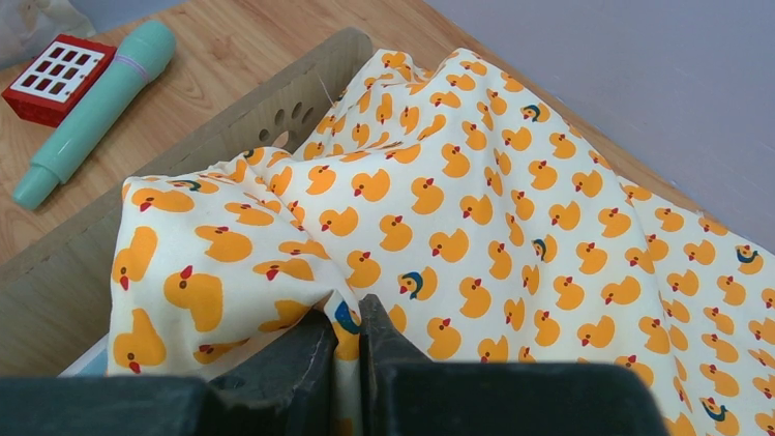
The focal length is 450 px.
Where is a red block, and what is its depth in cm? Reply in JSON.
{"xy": [42, 95], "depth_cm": 41.5}
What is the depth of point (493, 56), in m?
0.559
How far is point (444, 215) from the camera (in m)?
0.194
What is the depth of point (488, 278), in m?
0.193
